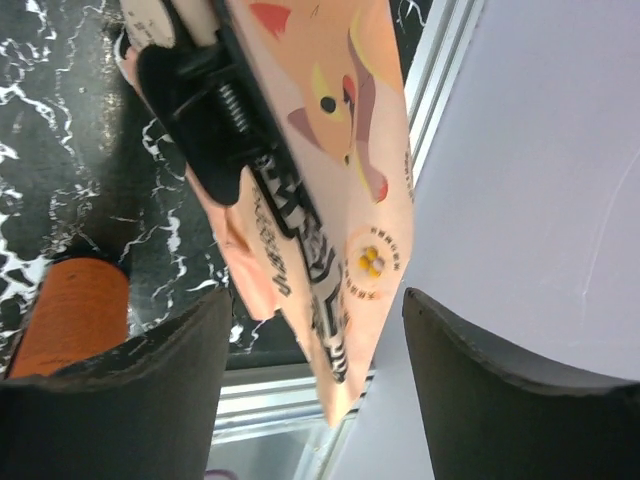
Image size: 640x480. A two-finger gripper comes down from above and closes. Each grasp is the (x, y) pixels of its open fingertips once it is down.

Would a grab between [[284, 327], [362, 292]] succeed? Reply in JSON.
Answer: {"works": true}

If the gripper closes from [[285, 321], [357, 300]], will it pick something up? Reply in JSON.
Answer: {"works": true}

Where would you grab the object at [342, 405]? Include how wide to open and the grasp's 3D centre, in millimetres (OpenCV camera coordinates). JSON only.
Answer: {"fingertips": [[288, 322], [356, 297]], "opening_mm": 32, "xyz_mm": [0, 27, 162]}

